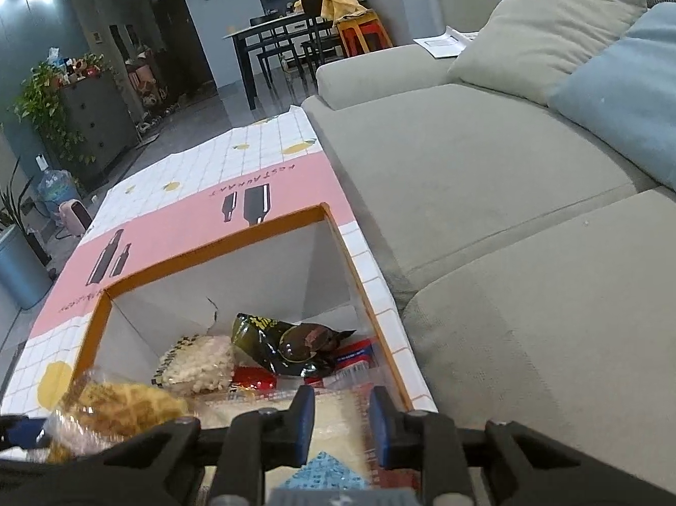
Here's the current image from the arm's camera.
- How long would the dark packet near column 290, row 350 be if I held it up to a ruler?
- 8.2 cm.
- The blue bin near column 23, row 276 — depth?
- 139.8 cm.
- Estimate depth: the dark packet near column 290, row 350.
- 30.5 cm.
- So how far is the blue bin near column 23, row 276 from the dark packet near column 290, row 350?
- 189.4 cm.
